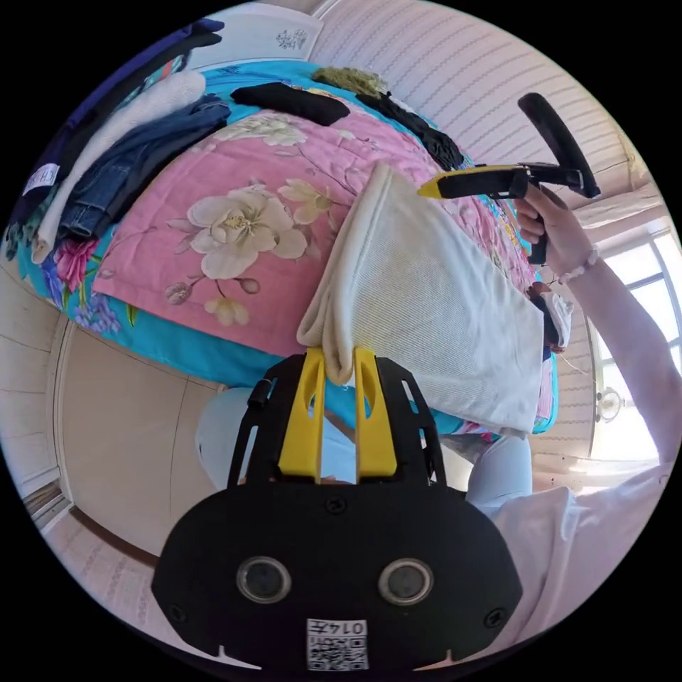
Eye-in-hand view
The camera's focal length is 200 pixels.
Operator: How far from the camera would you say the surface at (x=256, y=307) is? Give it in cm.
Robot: About 17.9 cm.
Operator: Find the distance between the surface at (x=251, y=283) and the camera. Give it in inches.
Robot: Maybe 6.8 in.
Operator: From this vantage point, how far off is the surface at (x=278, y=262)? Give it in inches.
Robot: I'd say 7.2 in.
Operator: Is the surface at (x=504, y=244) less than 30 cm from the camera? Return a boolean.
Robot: False
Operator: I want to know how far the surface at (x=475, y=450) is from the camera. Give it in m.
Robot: It's roughly 0.556 m from the lens.
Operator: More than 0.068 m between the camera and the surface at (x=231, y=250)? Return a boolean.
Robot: True
